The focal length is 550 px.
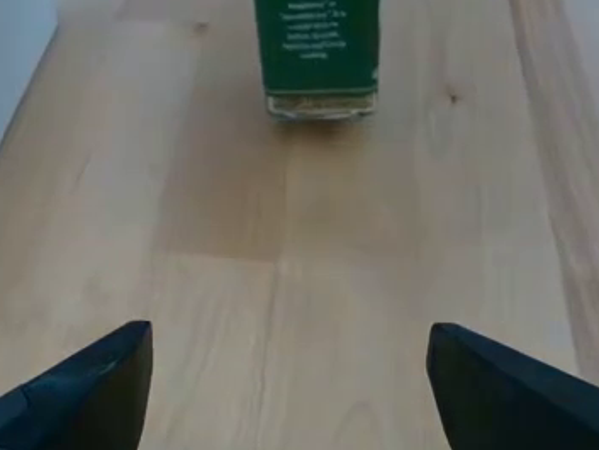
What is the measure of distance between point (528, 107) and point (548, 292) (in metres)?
0.085

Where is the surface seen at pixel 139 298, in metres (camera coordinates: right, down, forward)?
(-0.054, 0.025, 0.181)

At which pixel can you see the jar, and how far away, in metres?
(314, 26), 0.188 metres

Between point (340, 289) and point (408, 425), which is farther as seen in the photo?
point (340, 289)

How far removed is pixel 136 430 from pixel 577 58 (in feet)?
0.801

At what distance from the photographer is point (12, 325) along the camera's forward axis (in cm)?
17.3

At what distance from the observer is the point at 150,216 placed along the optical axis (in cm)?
20.0

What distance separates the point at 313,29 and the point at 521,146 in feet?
0.313

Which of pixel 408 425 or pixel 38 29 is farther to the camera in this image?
pixel 38 29

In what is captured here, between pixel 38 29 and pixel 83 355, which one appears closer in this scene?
pixel 83 355

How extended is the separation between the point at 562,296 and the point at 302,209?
9.0 centimetres

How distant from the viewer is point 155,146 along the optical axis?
0.219 meters

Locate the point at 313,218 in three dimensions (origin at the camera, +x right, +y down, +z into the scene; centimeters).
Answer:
(0.4, -0.2, 20.3)

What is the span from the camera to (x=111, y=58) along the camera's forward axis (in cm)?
24.8

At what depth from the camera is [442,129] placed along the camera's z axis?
9.03 inches

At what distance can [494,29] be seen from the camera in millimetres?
265

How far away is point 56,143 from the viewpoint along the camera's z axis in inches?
8.61

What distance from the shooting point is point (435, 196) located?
0.691ft
